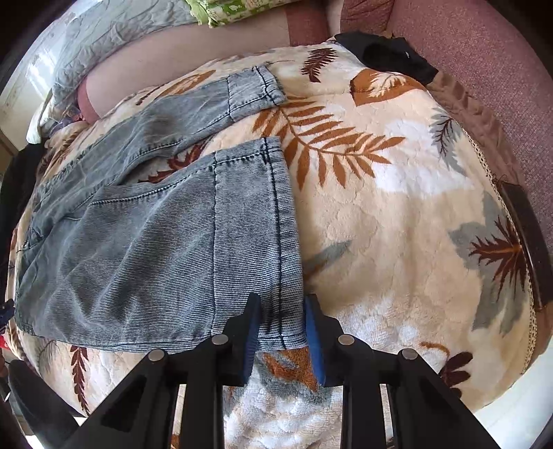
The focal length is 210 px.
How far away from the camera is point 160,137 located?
21.1cm

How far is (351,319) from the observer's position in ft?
0.398

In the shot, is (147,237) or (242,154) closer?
(147,237)

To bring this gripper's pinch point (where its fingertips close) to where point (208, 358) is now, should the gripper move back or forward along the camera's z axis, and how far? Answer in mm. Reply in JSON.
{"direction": "back", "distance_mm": 64}

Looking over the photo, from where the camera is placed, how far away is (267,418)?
0.105 metres

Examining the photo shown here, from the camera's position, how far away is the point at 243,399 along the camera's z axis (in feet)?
0.366

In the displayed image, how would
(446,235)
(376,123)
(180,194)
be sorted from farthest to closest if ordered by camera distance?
(376,123) → (180,194) → (446,235)

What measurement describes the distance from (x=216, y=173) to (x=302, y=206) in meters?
0.080

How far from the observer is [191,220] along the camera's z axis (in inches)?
6.24

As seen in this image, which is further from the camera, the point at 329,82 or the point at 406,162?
the point at 329,82

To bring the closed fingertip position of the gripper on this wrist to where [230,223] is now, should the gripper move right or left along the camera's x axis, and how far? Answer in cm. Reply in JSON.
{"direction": "left", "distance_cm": 3.7}

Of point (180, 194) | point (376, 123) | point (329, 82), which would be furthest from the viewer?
point (329, 82)

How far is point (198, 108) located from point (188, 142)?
0.222 ft

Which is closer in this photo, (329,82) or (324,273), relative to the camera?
(324,273)

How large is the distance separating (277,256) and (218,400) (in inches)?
3.72

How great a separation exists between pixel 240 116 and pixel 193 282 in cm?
17.6

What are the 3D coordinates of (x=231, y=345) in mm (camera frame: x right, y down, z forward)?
(-19, 40, 75)

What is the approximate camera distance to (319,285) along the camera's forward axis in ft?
0.434

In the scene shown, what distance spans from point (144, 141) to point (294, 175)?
0.196 metres

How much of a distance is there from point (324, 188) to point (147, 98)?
458 millimetres

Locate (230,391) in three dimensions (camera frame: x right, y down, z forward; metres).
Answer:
(-0.033, 0.100, 0.114)

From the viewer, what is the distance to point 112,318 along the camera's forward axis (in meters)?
0.134

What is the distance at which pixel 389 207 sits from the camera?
151 mm

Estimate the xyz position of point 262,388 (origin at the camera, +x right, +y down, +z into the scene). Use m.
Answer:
(-0.011, 0.093, 0.113)

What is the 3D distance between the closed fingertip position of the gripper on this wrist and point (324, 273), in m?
0.033

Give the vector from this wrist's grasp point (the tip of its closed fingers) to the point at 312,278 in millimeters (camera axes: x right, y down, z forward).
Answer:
(20, -13, 6)

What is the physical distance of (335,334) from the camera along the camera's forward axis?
82 millimetres
